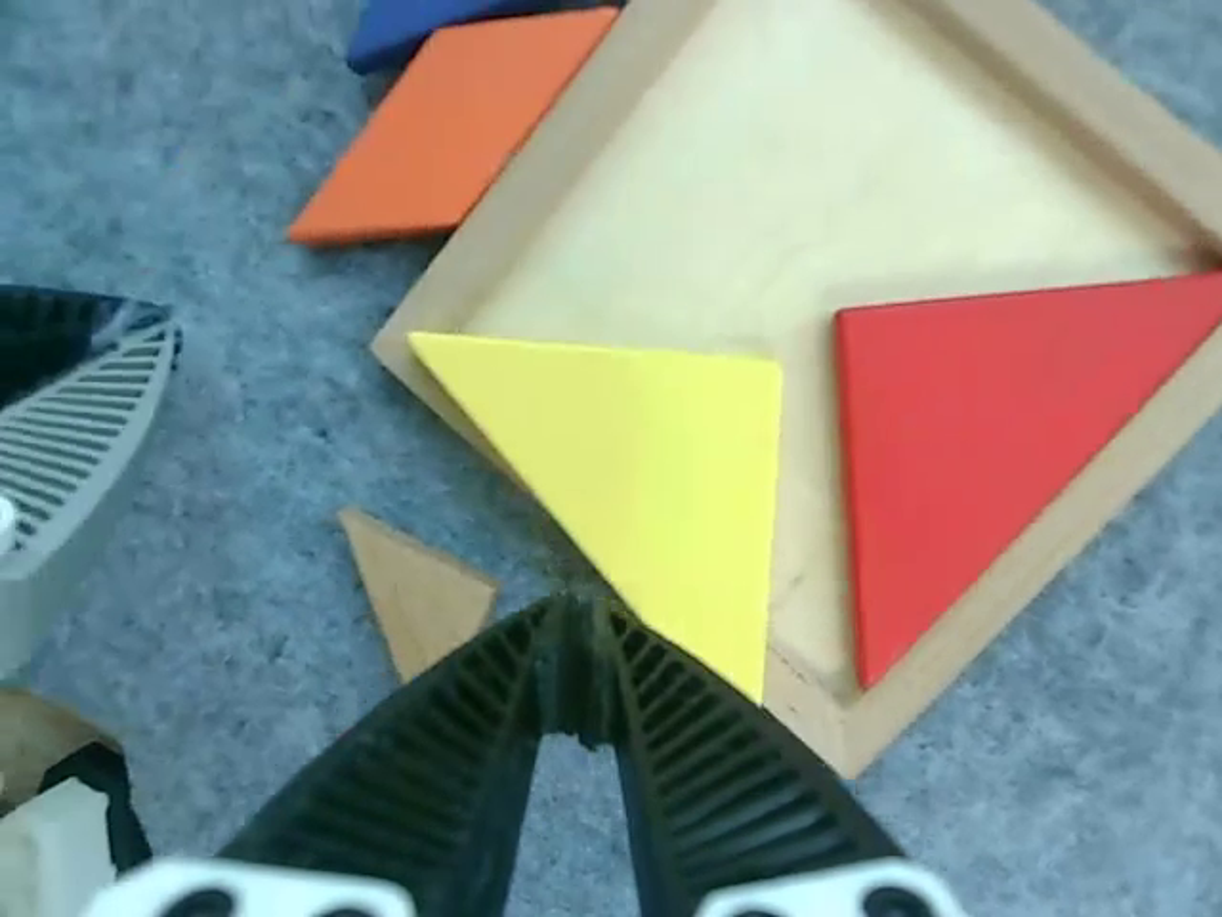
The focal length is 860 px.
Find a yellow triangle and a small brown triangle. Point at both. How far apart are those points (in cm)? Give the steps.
Yellow triangle: at (642, 447), depth ≈ 15.4 cm
Small brown triangle: at (430, 602), depth ≈ 16.3 cm
Difference in the image plane ≈ 5.0 cm
Depth difference = 16.3 - 15.4 = 0.9 cm
Total distance = √(difference in the image plane² + depth difference²) = √(5.0² + 0.9²) = 5.1 cm
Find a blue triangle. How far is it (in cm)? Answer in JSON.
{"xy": [392, 29], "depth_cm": 15.6}
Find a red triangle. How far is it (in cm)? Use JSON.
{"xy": [982, 400], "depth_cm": 14.8}
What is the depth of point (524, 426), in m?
0.156
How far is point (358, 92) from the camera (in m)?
0.167
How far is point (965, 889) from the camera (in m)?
0.163
